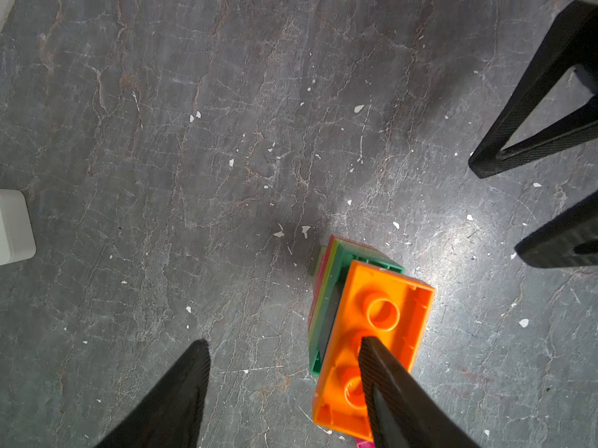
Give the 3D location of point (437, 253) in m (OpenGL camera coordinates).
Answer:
(0.121, -0.024, -0.230)

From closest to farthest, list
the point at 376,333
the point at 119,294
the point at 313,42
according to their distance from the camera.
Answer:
the point at 376,333, the point at 313,42, the point at 119,294

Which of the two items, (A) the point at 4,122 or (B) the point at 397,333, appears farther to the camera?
(A) the point at 4,122

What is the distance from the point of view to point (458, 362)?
0.24 meters

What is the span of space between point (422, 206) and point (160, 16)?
29.0 cm

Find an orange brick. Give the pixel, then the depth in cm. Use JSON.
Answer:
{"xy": [376, 329], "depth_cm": 10.3}

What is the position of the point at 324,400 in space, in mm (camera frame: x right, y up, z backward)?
(11, -70, -110)

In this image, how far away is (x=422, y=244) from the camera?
0.23 m

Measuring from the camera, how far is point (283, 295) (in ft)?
0.77

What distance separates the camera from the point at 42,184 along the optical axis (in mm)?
233

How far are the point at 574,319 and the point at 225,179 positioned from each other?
0.33 m

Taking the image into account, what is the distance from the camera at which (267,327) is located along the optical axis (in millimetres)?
239

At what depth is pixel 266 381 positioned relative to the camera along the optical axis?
0.796 ft

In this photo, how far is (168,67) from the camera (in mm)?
222

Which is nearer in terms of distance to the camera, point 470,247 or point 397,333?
point 397,333

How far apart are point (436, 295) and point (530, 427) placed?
0.14m

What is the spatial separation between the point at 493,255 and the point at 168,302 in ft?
0.98

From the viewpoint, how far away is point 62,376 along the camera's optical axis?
24.8 centimetres
